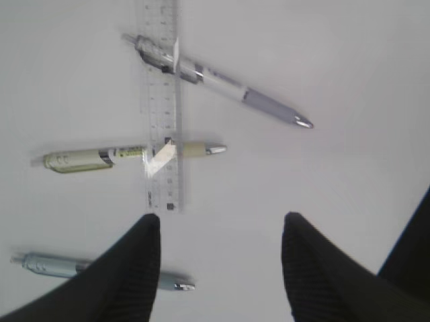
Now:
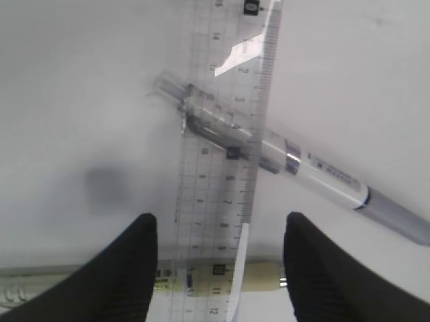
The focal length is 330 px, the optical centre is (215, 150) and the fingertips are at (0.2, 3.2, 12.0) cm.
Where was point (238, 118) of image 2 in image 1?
[164, 49]
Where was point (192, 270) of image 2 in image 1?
[153, 141]
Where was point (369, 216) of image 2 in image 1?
[251, 105]
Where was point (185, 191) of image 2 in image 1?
[143, 94]
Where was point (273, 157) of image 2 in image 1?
[189, 73]
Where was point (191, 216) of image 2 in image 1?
[148, 108]
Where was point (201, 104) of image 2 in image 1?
[145, 43]
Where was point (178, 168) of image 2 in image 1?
[139, 82]
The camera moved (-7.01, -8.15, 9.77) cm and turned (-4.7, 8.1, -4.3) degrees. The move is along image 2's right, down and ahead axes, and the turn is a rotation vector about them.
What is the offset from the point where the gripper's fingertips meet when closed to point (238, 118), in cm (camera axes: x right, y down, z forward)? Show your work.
Match in image 1: (164, 49)
Lens distortion: small
Without the rotation = (164, 49) rotated by (4.7, -8.1, 4.3) degrees = (122, 9)
Parallax in x = 122 - 238 = -116 px
Pixels from centre = 122 - 215 = -93 px
Depth = (focal length × move right - pixels from centre × move ahead) / parallax = (330 × (-7.01) - (-93) × 9.77) / (-116) = (-2313.3 - (-908.61)) / (-116) = -1404.69 / (-116) = 12.1 cm
Right of the camera = (x - centre x) × depth / focal length = (238 - 215) × 12.1 / 330 = 0.8 cm
Down from the camera = (y - centre y) × depth / focal length = (118 - 150) × 12.1 / 330 = -1.2 cm
Offset = (right, down, depth) - fingertips = (0.8, -1.2, 12.1) - (0.2, 3.2, 12.0) = (0.6, -4.4, 0.1) cm
Between the fingers? no
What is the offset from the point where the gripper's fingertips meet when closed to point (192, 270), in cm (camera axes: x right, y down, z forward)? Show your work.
Match in image 1: (153, 141)
Lens distortion: small
Without the rotation = (153, 141) rotated by (4.7, -8.1, 4.3) degrees = (104, 106)
Parallax in y = 106 - 270 = -164 px
Pixels from centre = 106 - 150 = -44 px
Depth = (focal length × move down - pixels from centre × move ahead) / parallax = (330 × (-8.15) - (-44) × 9.77) / (-164) = (-2689.5 - (-429.88)) / (-164) = -2259.62 / (-164) = 13.8 cm
Right of the camera = (x - centre x) × depth / focal length = (192 - 215) × 13.8 / 330 = -1.0 cm
Down from the camera = (y - centre y) × depth / focal length = (270 - 150) × 13.8 / 330 = 5.0 cm
Offset = (right, down, depth) - fingertips = (-1.0, 5.0, 13.8) - (0.2, 3.2, 12.0) = (-1.2, 1.8, 1.8) cm
Between the fingers? no
